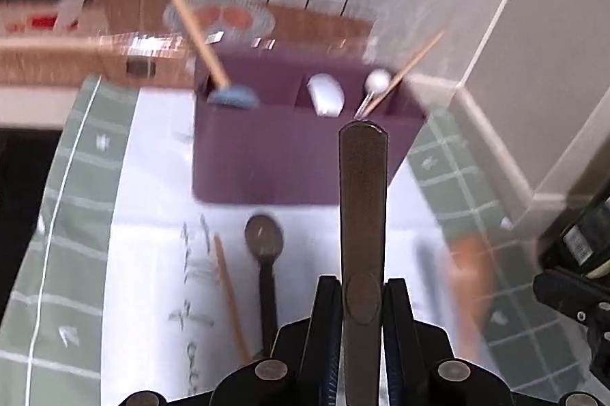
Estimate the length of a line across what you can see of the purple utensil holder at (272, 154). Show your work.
Real size ≈ 13.6 cm
Edges: (278, 205), (286, 49)
Size in the image = √((286 - 278)² + (205 - 49)²) = 156 px
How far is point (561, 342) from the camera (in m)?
0.334
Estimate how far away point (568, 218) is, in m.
0.430
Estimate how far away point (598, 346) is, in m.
0.146
